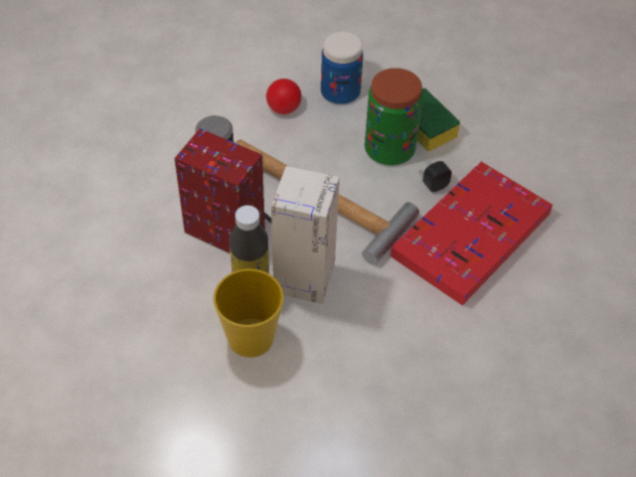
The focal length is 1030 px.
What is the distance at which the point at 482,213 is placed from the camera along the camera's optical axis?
1501mm

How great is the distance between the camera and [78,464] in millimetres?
1275

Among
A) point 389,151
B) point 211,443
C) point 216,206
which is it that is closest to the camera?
point 211,443

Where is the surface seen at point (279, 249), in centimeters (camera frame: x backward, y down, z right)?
(-135.4, 1.5, -5.0)

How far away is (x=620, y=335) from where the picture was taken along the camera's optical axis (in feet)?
4.618

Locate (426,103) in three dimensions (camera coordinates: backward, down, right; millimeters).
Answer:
(-1618, -210, 169)

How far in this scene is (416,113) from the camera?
151.0cm

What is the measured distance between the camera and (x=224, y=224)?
1.427m

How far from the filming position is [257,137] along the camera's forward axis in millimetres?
1617

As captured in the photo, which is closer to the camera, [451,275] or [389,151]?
[451,275]

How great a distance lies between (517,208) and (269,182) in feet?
1.204

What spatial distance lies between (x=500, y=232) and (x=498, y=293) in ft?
0.306

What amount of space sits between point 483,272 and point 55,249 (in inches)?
23.94

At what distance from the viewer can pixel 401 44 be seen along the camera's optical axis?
1753 mm

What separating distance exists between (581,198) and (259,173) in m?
0.497

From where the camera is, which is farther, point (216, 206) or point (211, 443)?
point (216, 206)

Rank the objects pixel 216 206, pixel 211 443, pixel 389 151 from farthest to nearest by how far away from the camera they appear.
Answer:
pixel 389 151, pixel 216 206, pixel 211 443

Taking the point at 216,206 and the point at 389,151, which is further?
the point at 389,151

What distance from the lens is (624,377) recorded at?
4.489 ft

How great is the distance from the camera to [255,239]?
4.365 ft

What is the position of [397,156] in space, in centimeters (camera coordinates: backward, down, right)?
(-156.4, -12.3, 12.0)

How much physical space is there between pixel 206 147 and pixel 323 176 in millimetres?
175

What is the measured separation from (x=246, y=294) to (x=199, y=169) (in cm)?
17.8
